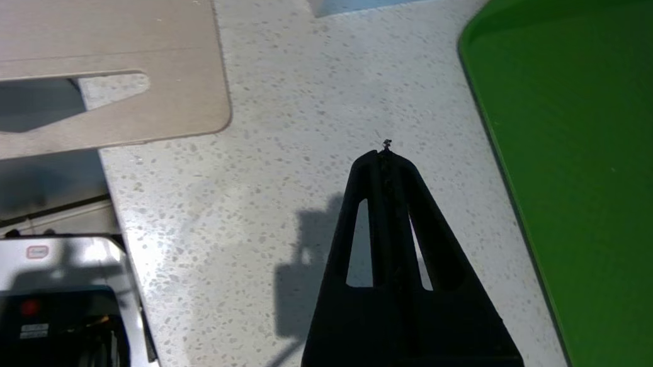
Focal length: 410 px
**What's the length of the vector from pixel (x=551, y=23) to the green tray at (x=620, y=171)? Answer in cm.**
15.0 cm

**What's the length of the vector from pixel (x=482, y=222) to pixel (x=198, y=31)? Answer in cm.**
25.5 cm

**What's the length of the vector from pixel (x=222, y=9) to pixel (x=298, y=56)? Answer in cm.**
6.2 cm

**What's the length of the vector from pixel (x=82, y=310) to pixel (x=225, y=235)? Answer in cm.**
62.3 cm

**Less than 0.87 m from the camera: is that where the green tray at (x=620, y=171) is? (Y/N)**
Y

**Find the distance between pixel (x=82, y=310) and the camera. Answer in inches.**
29.1 in

